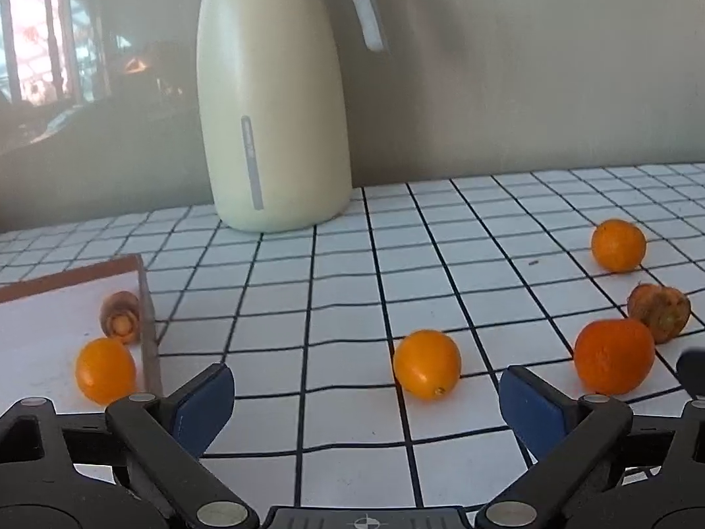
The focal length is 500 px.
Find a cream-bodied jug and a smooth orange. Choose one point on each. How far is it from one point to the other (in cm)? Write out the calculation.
Cream-bodied jug: at (267, 57), depth: about 37.7 cm
Smooth orange: at (427, 364), depth: about 21.9 cm
Gap across the image: about 23.7 cm
Depth gap = 37.7 - 21.9 = 15.8 cm
Total distance = sqrt(gap across the image^2 + depth gap^2) = sqrt(23.7^2 + 15.8^2) = 28.5 cm
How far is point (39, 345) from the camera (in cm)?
27.6
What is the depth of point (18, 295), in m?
0.269
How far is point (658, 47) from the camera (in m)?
0.515
